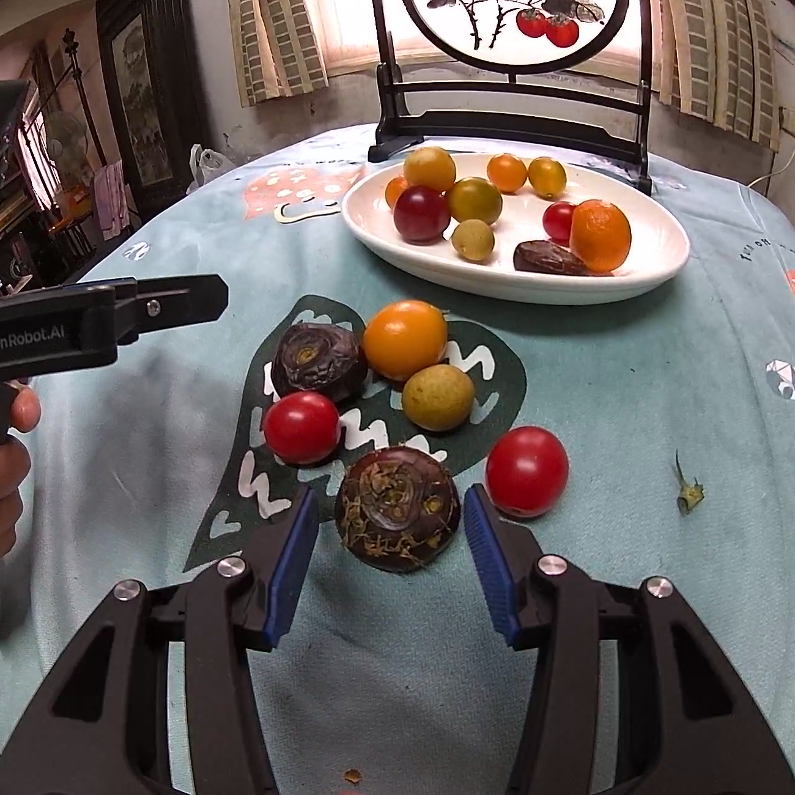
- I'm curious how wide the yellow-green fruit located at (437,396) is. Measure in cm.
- 2.7 centimetres.
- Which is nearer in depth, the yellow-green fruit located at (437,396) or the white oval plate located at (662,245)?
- The yellow-green fruit.
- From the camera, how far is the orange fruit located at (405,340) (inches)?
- 6.0 inches.
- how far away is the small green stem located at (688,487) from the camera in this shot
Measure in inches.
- 4.4 inches.
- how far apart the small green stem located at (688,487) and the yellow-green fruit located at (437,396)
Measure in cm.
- 10.9 centimetres.
